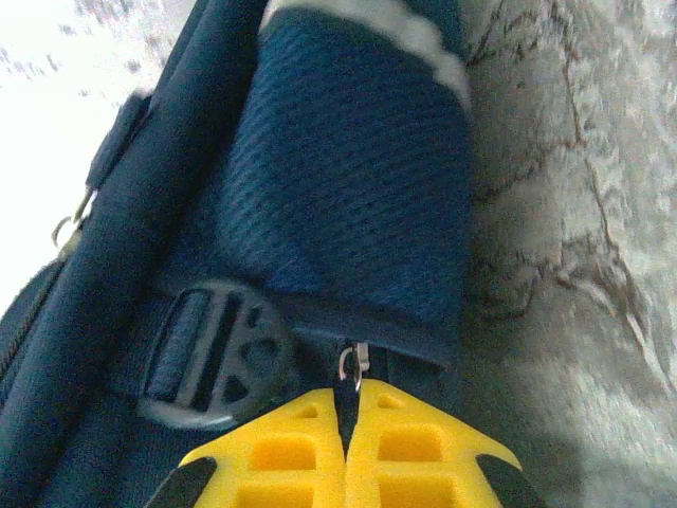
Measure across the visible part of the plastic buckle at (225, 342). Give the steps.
Actual size ≈ 3.3 cm
Endpoints: (194, 427), (247, 287)
Size in pixels = √((247 - 194)² + (427 - 287)²) = 150 px
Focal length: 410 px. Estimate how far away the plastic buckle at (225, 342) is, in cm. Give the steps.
Distance from the camera = focal length · actual size / size in pixels = 410 · 3.3 / 150 = 9.0 cm
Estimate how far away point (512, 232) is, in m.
0.162
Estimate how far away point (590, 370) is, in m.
0.136
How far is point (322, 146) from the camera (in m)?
0.099
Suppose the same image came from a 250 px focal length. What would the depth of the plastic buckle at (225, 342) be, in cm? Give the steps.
Distance from the camera = focal length · actual size / size in pixels = 250 · 3.3 / 150 = 5.5 cm
